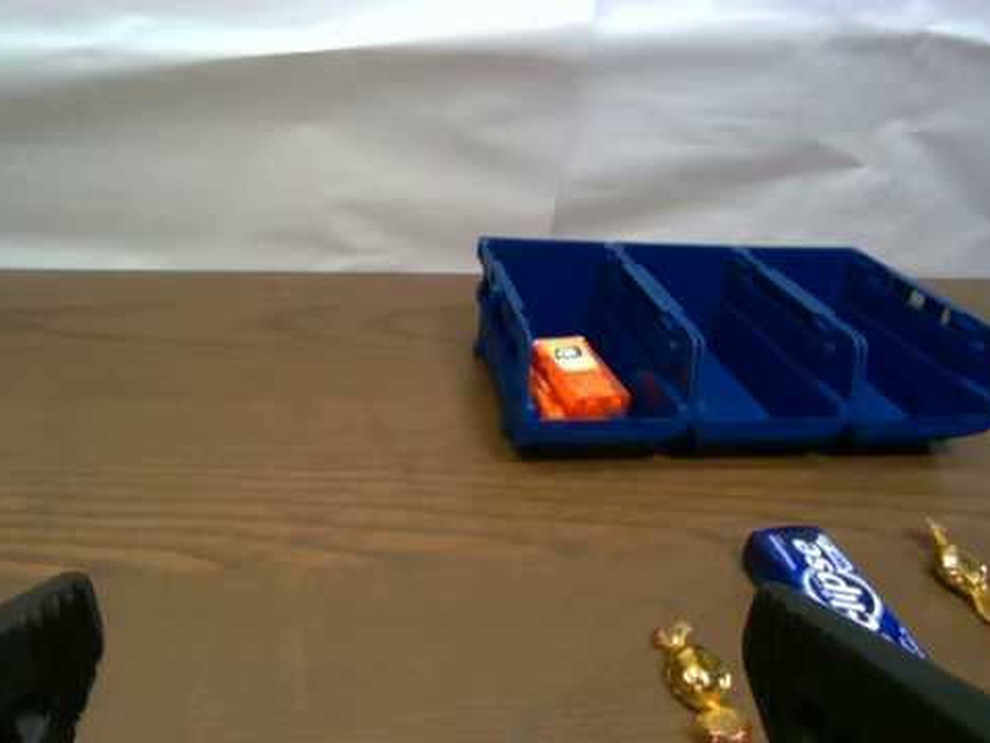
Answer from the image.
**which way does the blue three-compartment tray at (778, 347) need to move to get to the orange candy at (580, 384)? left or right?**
Left.

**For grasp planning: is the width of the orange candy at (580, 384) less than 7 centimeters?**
Yes.

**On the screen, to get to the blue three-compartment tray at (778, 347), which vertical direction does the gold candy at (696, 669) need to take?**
Up.

